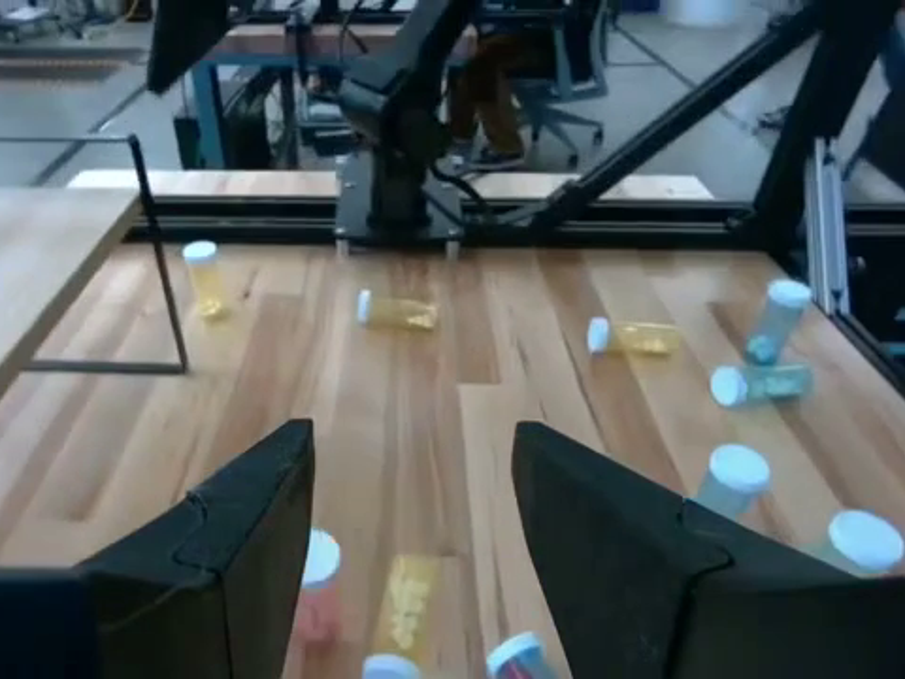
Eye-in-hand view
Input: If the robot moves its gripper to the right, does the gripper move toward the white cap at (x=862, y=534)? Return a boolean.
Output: true
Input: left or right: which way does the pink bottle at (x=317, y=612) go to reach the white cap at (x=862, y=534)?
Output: right
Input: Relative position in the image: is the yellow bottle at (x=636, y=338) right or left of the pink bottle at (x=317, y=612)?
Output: right
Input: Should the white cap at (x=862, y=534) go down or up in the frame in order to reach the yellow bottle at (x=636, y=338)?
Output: up
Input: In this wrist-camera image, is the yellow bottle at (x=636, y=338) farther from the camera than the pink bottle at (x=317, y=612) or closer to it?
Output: farther
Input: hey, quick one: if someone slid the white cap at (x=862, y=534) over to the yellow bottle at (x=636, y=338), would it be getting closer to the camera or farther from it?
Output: farther
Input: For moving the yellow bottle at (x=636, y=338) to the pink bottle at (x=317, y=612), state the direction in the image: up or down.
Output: down
